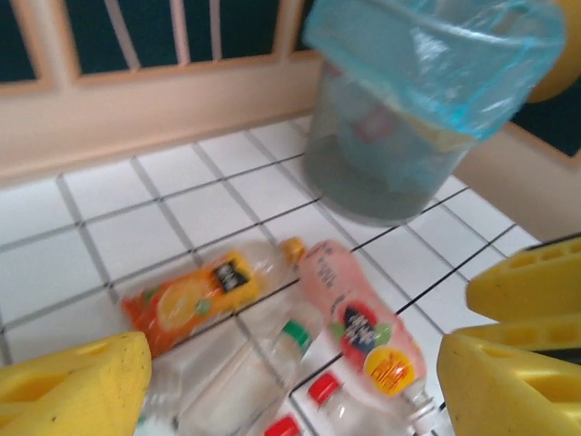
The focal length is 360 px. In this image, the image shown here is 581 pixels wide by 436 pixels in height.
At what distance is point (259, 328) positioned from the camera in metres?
0.391

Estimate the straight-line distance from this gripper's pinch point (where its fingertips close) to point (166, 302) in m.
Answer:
0.261

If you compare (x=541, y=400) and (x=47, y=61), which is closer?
(x=541, y=400)

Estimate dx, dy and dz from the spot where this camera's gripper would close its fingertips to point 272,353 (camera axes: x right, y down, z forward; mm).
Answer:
(-18, 105, 280)

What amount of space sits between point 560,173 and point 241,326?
0.574 m

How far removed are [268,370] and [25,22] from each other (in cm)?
45.5

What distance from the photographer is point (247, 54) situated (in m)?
0.586

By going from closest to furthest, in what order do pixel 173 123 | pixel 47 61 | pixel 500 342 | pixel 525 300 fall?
pixel 500 342 → pixel 525 300 → pixel 47 61 → pixel 173 123

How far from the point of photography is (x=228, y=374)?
35.0cm

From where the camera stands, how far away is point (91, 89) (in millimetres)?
475

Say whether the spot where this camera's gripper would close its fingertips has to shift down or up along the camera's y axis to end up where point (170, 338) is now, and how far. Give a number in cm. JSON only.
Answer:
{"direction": "down", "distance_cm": 7.3}

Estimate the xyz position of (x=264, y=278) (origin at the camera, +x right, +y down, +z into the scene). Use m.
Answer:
(-0.025, 0.061, 0.380)

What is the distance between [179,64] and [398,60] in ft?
1.086

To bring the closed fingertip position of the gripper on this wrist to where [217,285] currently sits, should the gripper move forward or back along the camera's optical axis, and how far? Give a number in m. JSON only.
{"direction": "forward", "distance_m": 0.258}

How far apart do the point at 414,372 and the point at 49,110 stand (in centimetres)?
52.7

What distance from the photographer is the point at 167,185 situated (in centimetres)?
51.0

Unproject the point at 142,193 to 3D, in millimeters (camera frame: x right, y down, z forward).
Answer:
(-200, -36, 490)

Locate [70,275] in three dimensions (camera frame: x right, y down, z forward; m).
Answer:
(-0.239, 0.061, 0.389)

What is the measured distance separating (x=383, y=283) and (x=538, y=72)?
0.936ft

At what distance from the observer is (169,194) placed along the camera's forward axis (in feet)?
1.635

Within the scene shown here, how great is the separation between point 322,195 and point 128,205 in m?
0.271

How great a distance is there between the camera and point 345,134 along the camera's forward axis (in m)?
0.468

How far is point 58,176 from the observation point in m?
0.484

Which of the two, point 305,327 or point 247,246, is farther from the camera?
point 247,246

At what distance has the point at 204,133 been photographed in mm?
616

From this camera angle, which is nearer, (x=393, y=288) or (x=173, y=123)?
(x=393, y=288)

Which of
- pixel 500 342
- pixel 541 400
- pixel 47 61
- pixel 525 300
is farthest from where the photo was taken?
pixel 47 61
